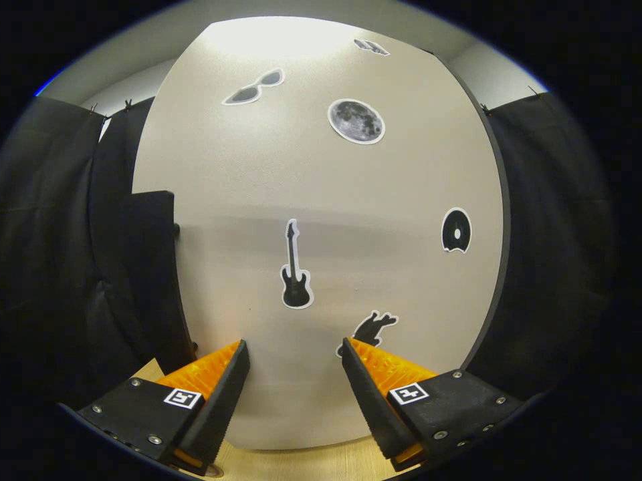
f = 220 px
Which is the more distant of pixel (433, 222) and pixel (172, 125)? Pixel (433, 222)
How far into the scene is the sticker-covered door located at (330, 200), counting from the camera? Approximately 16.1 cm
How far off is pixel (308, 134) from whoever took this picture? Approximately 15.6 cm
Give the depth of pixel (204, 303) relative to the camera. Approximately 13.8 cm
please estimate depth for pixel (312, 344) Approximately 16.2 cm
